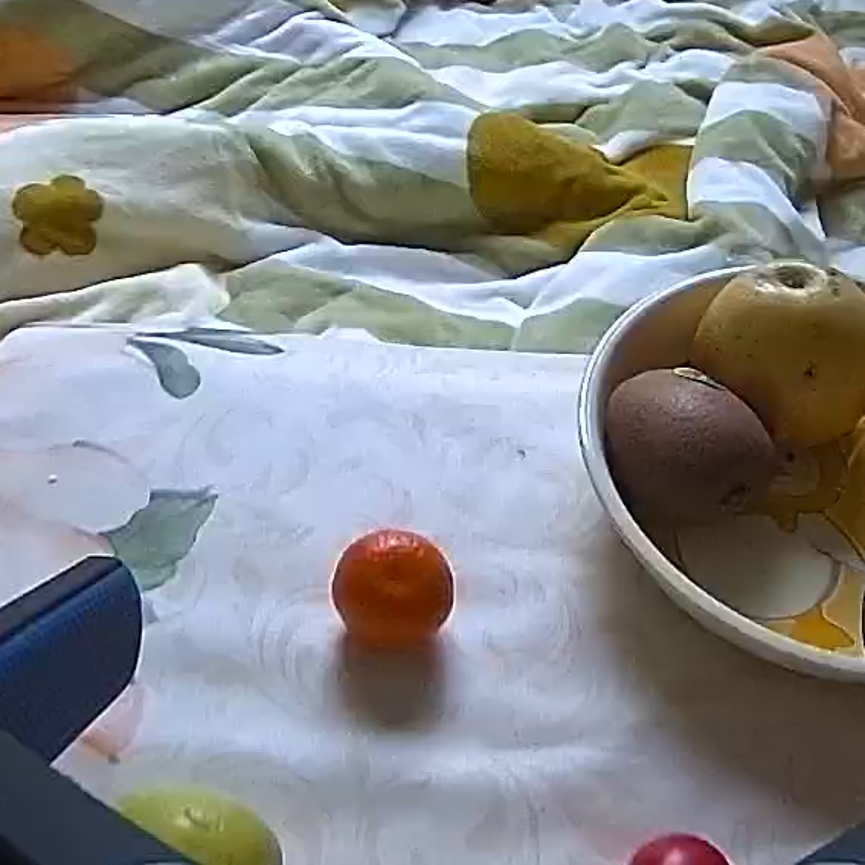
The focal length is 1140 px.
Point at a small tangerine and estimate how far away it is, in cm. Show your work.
Position in the image: (394, 586)
Edges: (329, 586), (453, 604)
Size in the image = √((453 − 329)² + (604 − 586)²) = 125 px
Actual size ≈ 3.8 cm
Distance = focal length × actual size / size in the image = 1140 × 3.8 / 125 = 34.7 cm
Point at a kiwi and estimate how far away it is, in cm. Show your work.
Position in the image: (691, 444)
Edges: (663, 369), (712, 522)
Size in the image = √((712 − 663)² + (522 − 369)²) = 161 px
Actual size ≈ 5.5 cm
Distance = focal length × actual size / size in the image = 1140 × 5.5 / 161 = 38.9 cm
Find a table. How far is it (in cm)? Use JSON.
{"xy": [257, 449], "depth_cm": 40.7}
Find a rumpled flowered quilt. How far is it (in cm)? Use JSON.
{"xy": [43, 98], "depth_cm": 87.5}
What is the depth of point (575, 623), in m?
0.361
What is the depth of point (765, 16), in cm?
108.4
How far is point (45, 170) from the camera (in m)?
0.764
